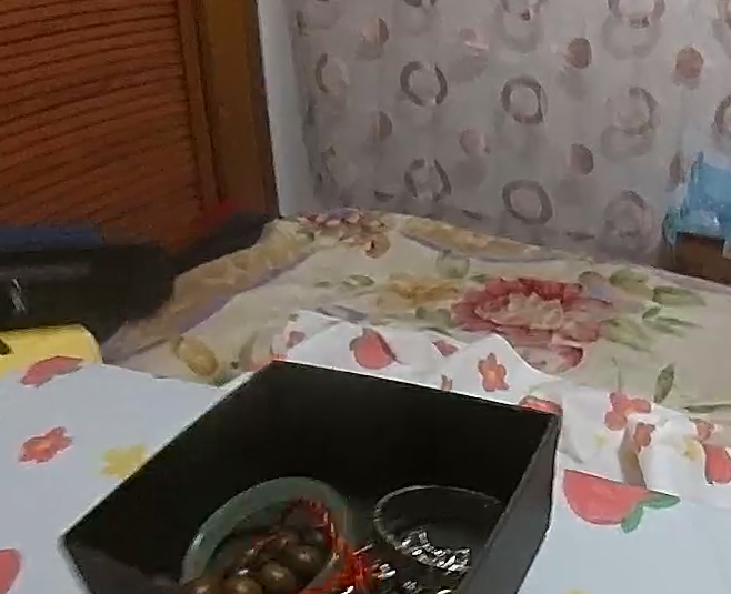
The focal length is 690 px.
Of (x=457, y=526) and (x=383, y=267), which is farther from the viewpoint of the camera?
(x=383, y=267)

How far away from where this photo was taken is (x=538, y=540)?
0.243 meters

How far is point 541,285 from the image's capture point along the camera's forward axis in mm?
1235

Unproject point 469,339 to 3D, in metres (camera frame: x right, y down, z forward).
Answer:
(0.157, 0.062, 1.036)

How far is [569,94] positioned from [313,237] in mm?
994

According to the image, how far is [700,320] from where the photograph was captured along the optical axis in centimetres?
108.2

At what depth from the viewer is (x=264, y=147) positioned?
2394 millimetres

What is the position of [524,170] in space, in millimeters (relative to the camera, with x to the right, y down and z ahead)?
(483, -409, 2078)

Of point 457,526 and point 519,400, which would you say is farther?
point 519,400

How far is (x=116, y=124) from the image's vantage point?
1.161 meters

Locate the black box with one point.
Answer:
(316,533)

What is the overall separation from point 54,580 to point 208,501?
83mm

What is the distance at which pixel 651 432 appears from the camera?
24.76 inches

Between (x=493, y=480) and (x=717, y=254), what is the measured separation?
5.363 feet

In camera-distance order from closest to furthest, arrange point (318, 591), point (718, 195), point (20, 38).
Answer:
point (318, 591), point (20, 38), point (718, 195)

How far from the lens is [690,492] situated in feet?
2.004

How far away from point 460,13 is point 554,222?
0.720 meters

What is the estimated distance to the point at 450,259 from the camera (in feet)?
4.479
